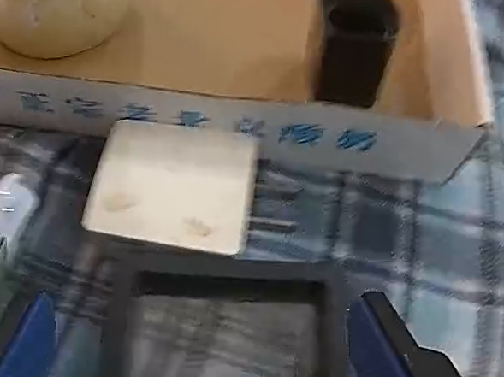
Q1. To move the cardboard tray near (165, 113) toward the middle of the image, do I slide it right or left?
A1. Right

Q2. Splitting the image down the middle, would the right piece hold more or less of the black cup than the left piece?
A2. More

